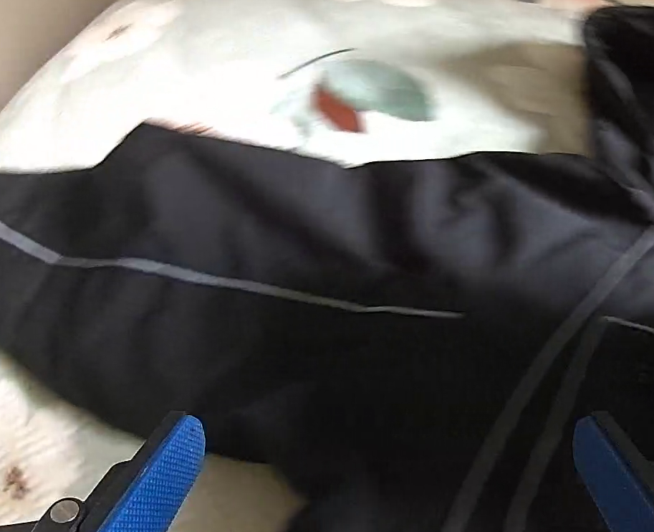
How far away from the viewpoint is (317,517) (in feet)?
0.685

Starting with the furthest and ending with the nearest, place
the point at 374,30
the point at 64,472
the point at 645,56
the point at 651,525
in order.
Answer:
the point at 374,30, the point at 645,56, the point at 64,472, the point at 651,525

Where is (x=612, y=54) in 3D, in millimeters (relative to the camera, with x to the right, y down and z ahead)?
(273, -216, 336)

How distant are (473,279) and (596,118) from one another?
24.4 centimetres

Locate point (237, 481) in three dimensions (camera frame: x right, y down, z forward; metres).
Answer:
(-0.055, 0.122, 0.230)

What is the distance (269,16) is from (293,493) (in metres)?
0.524

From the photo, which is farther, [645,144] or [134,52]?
[134,52]

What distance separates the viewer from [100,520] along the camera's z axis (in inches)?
2.72

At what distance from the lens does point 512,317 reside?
25.0 cm

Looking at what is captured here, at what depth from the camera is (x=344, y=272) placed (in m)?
0.269

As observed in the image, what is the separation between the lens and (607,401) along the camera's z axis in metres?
0.216

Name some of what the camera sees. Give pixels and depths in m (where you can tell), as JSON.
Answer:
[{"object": "floral bed sheet", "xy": [231, 40], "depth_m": 0.475}, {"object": "black jacket", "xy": [374, 298]}]

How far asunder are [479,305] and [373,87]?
0.253 meters

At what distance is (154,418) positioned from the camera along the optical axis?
0.241 m

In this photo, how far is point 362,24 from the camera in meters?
0.475

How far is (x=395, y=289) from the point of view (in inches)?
10.40

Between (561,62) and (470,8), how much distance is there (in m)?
0.152

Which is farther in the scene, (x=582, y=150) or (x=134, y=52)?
(x=134, y=52)
